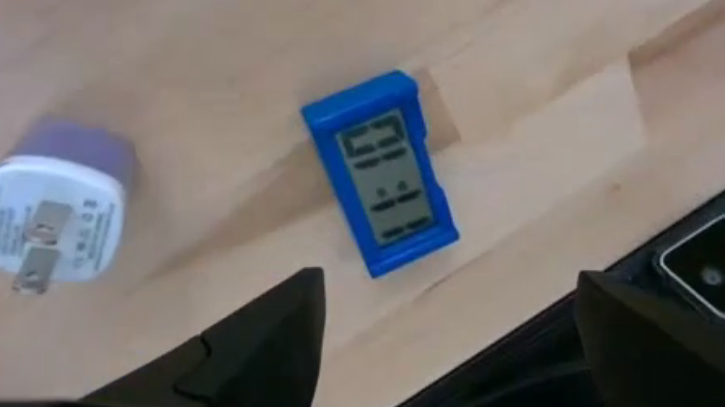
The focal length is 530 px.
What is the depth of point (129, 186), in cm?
15.2
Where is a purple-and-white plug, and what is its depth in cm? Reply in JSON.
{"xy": [51, 209], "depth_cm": 11.9}
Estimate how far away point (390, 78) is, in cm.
16.2
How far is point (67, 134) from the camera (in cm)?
13.8
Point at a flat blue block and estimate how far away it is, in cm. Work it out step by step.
Location: (382, 192)
Edge pixels: (354, 87), (423, 254)
Span in the image = √((423 - 354)² + (254 - 87)²) = 181 px
Actual span ≈ 6.1 cm
Depth = focal length · actual span / span in the image = 530 · 6.1 / 181 = 17.9 cm
